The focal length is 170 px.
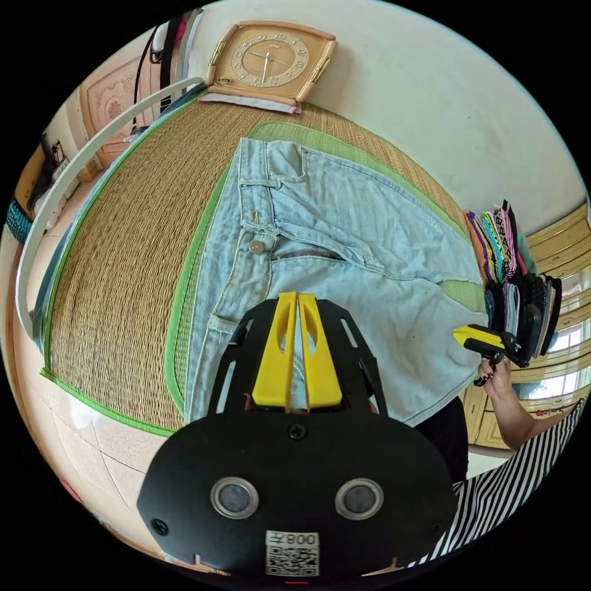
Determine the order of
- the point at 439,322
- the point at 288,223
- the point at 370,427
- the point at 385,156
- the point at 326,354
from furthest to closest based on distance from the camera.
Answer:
1. the point at 385,156
2. the point at 439,322
3. the point at 288,223
4. the point at 326,354
5. the point at 370,427

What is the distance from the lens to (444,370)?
32.2cm

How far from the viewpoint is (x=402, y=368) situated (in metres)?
0.27

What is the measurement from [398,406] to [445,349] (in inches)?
9.01

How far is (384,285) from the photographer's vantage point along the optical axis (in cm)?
28.2

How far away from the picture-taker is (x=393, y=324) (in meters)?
0.28

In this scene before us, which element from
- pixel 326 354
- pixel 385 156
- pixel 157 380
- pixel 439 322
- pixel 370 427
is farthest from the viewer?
pixel 385 156

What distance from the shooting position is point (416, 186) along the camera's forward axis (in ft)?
1.63

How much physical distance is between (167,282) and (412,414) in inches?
18.14

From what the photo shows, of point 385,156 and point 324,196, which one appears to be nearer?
point 324,196

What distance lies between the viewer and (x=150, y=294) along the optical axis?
17.7 centimetres

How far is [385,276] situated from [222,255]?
0.875ft

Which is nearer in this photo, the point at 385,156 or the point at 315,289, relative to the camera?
the point at 315,289

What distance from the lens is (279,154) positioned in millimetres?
258

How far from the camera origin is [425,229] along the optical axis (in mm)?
412

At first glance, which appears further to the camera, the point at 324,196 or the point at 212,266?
the point at 324,196

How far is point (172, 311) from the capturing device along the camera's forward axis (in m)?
0.18

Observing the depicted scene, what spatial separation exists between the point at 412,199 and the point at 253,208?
51.1 cm

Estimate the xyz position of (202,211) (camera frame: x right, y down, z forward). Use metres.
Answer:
(-0.147, -0.137, 0.222)

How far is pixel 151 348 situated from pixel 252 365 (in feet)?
0.62

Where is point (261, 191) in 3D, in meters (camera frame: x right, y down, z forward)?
(-0.058, -0.175, 0.241)

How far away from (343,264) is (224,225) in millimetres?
190

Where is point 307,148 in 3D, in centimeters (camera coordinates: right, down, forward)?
(1.9, -33.7, 29.5)
